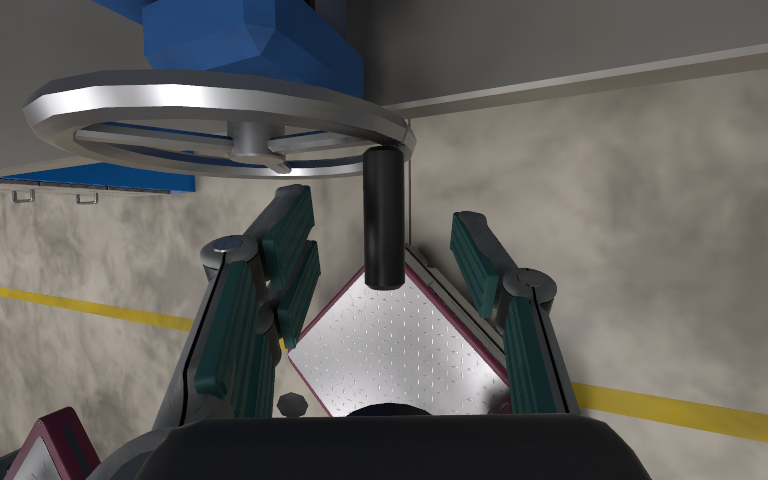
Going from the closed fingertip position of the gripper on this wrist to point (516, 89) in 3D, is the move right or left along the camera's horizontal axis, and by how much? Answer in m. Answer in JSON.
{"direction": "right", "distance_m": 0.080}

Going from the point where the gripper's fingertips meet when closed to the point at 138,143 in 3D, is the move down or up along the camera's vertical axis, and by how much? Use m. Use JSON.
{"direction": "up", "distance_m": 0.045}

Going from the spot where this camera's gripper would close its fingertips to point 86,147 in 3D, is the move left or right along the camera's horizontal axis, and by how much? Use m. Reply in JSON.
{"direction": "left", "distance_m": 0.129}

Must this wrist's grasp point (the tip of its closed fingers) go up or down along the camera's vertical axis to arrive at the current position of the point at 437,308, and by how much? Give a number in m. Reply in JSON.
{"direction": "down", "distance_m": 0.176}

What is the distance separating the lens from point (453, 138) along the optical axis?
3.473 feet

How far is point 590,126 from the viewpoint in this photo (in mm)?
906

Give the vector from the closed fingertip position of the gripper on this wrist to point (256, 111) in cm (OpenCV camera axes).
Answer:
(-3.7, -4.2, -3.7)

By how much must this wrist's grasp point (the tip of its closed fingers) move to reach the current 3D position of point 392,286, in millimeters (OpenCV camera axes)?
(4, 15, 5)

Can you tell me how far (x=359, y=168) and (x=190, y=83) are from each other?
5.27 inches

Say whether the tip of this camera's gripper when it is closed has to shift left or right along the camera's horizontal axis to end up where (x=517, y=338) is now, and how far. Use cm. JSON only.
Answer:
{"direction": "right", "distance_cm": 3.3}

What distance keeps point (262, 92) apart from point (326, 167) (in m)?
0.139

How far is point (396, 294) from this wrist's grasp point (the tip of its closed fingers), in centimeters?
79.5

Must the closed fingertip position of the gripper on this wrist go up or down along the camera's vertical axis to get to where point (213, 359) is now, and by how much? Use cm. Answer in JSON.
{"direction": "down", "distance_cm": 1.7}

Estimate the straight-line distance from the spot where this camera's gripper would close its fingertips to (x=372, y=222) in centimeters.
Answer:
1.3

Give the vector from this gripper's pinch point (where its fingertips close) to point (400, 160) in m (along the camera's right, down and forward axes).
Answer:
(0.007, -0.037, 0.004)

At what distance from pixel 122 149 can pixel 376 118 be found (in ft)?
0.457

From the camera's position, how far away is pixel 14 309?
242.3 cm

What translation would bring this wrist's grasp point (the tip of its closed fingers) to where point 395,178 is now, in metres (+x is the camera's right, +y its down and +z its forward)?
(0.005, -0.029, 0.002)

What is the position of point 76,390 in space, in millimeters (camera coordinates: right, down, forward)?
(-1989, 973, 2133)

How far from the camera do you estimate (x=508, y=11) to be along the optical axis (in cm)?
19.5
